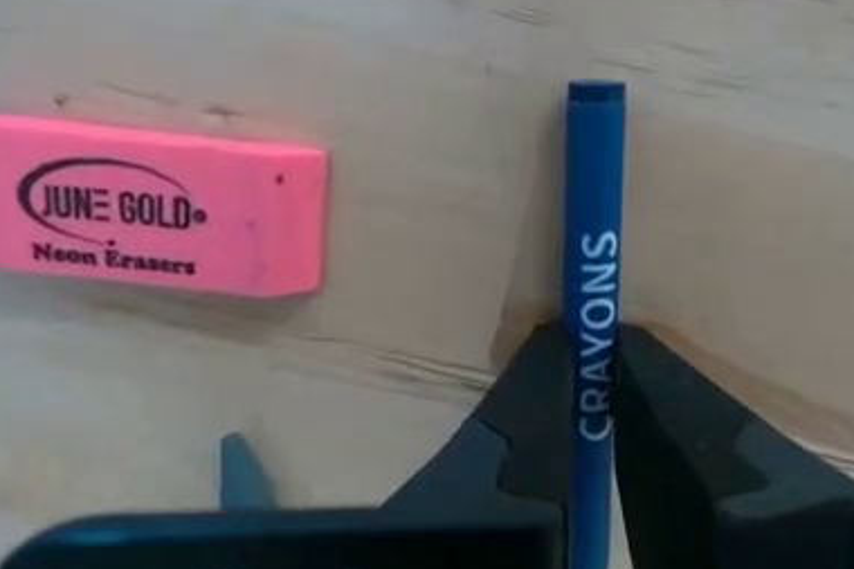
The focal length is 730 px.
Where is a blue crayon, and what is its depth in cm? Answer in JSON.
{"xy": [596, 97], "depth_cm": 9.3}
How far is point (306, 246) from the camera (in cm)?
10.0
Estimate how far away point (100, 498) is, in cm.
11.0
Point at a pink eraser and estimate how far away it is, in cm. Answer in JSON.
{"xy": [97, 201], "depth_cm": 9.7}
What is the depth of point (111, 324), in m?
0.104
